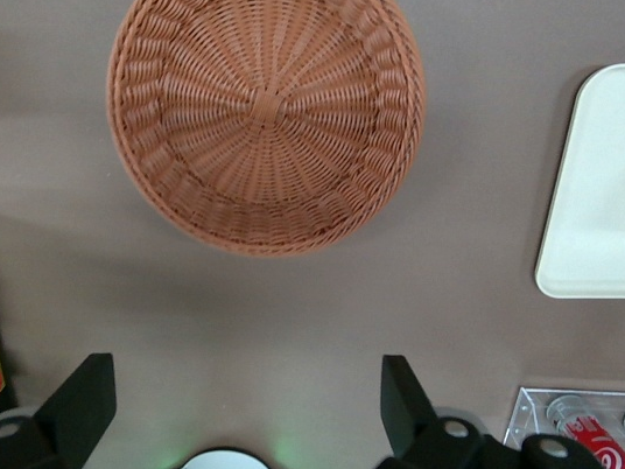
How much reach is still needed along the approach axis to get level with the empty basket at <266, 93>? Round it. Use a full sentence.
Counting only the direction the gripper points, the empty basket at <266, 93> is ahead of the jaw tips by 12 inches.
Teleop check: in the wrist view, should I jog up or down to line up with the empty basket at <266, 93>, and how far? Round it. Use a full sentence.
Relative to where the jaws point in the wrist view, the empty basket at <266, 93> is 5 inches up.
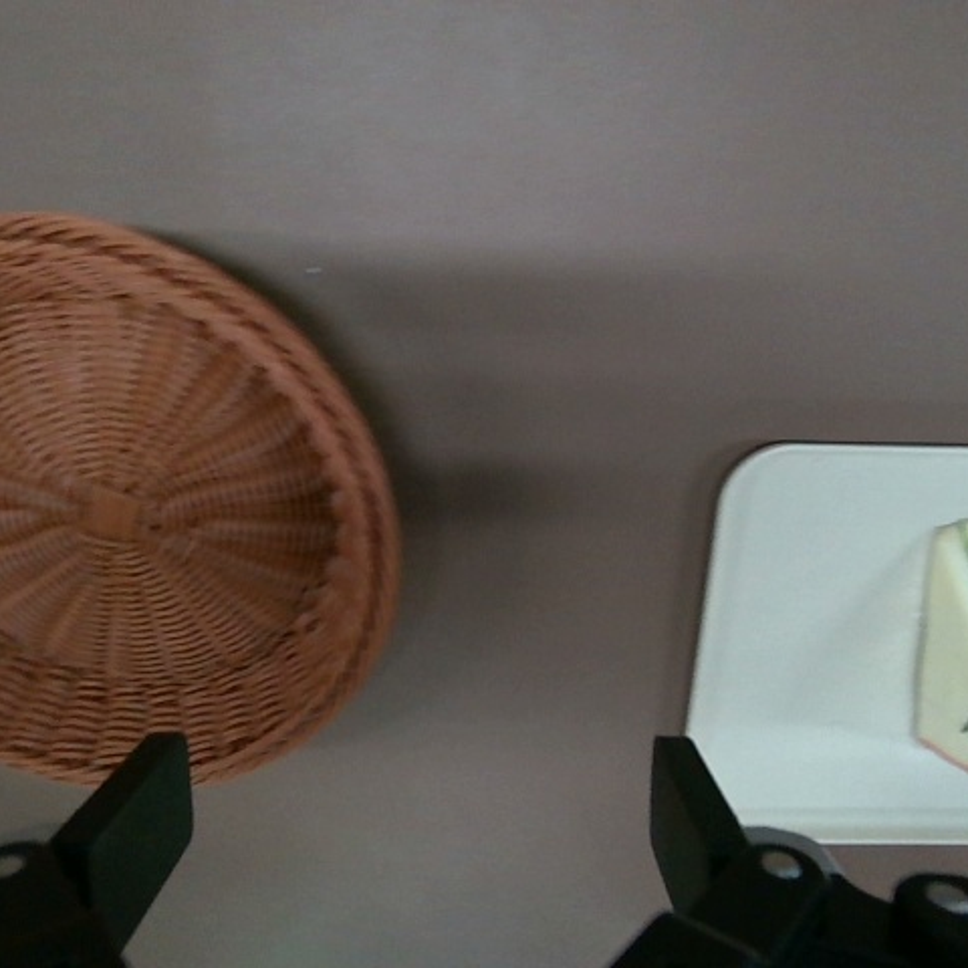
How much reach is still needed along the approach axis to get level with the tray at <803, 666>? Round it. Use a full sentence.
Counting only the direction the gripper points, the tray at <803, 666> is ahead of the jaw tips by 11 inches.
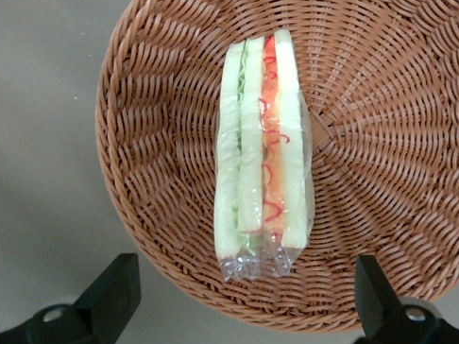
How much reach is still needed along the approach axis to get level with the round reddish-brown basket at <425, 100>? Round it. Use a full sentence.
Counting only the direction the gripper points, the round reddish-brown basket at <425, 100> is ahead of the jaw tips by 5 inches.
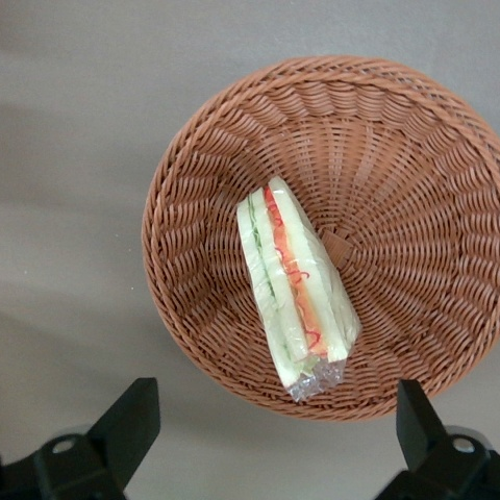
How much reach is still needed along the approach axis to get level with the basket at <434, 208>? Round it. Use a full sentence.
Counting only the direction the gripper points, the basket at <434, 208> is ahead of the jaw tips by 7 inches.
